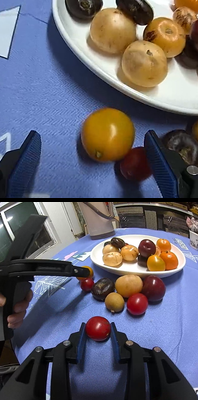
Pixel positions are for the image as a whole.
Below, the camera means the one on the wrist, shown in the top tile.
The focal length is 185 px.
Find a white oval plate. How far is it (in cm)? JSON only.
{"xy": [182, 93], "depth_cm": 17.4}
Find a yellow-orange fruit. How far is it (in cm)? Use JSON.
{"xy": [107, 135], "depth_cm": 11.5}
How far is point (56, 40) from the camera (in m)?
0.191
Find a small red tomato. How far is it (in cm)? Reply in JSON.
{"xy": [134, 167], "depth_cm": 11.6}
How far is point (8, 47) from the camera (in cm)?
17.8
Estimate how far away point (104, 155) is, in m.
0.115
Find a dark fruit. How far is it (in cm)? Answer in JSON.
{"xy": [181, 147], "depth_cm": 12.8}
